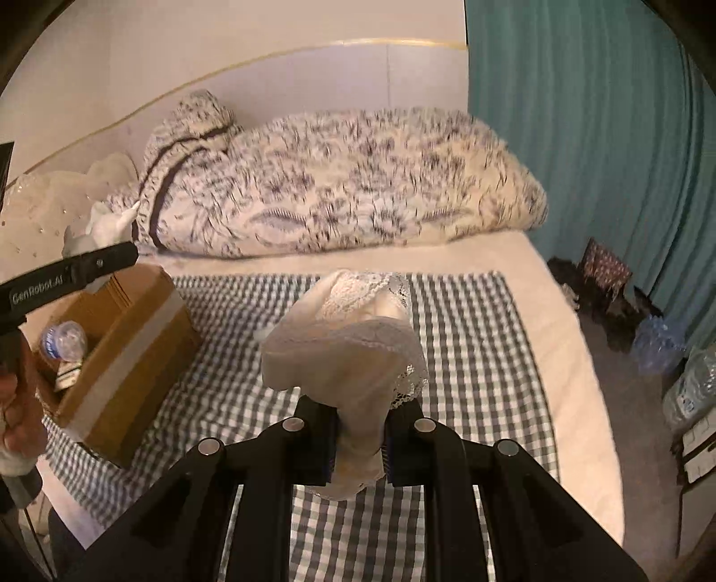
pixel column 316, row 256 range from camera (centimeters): 57.8
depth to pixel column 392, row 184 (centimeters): 55.1
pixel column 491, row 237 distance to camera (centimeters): 58.7
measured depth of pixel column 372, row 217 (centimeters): 54.1
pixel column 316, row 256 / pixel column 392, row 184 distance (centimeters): 22.5
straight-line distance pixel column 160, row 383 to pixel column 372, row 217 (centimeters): 48.5
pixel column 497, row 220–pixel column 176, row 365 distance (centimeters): 69.9
